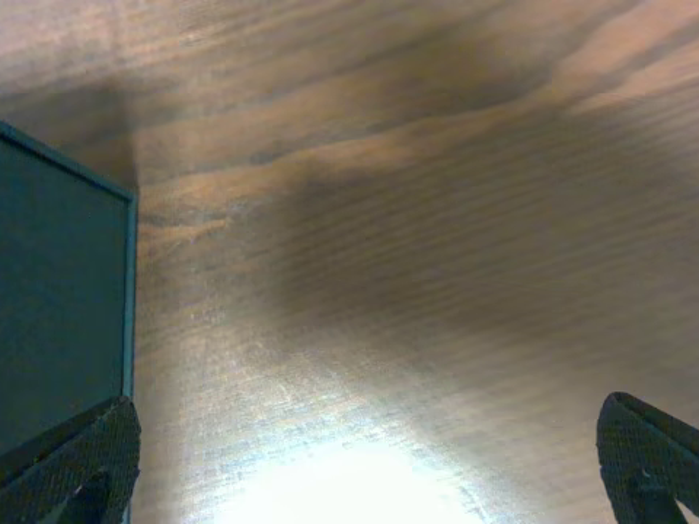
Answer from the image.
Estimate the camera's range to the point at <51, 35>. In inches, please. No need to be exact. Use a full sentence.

The depth of the point at <51, 35> is 8 inches.

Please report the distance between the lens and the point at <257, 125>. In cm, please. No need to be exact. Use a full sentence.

Measured from the camera, the point at <257, 125> is 19 centimeters away.

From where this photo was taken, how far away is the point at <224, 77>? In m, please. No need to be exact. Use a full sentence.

Seen from the camera, the point at <224, 77> lies at a depth of 0.20 meters.

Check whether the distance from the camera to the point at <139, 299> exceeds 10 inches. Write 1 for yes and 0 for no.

0

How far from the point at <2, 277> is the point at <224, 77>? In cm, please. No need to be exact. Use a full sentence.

Measured in 3D, the distance from the point at <224, 77> to the point at <2, 277> is 12 centimeters.

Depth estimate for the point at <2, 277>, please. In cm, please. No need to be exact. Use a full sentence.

Looking through the camera, the point at <2, 277> is about 13 centimeters away.

